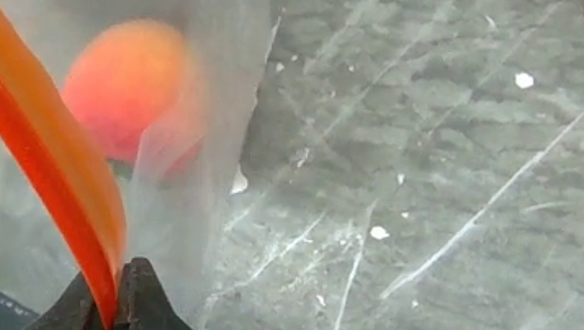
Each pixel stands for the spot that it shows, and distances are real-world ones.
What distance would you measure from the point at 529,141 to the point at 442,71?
4.9 centimetres

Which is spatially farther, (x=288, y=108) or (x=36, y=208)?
(x=36, y=208)

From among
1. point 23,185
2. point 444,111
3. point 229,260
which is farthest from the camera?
point 23,185

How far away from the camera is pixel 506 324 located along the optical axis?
1.147ft

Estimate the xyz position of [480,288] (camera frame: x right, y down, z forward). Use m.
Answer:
(0.085, 0.058, 0.351)

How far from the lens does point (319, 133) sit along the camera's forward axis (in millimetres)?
365

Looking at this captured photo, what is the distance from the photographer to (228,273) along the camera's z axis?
38.5cm

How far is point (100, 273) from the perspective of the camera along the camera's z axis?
0.369 ft

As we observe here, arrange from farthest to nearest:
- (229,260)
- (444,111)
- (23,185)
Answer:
(23,185), (229,260), (444,111)

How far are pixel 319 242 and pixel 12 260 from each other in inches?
7.77

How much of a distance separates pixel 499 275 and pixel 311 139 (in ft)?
0.351

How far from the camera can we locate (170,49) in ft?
1.219

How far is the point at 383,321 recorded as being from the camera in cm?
36.4

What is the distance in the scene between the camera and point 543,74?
336 millimetres

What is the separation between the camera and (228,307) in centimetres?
38.7

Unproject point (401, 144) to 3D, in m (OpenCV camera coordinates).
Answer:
(0.050, -0.009, 0.355)

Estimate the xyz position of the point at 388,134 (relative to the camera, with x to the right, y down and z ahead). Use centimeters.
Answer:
(4.4, -1.4, 35.6)

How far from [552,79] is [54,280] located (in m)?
0.289

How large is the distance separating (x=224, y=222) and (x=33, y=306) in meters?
0.144

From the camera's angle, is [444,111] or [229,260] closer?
[444,111]

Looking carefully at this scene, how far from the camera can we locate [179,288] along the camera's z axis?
1.289ft

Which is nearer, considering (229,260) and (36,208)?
(229,260)

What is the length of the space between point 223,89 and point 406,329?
0.495 ft
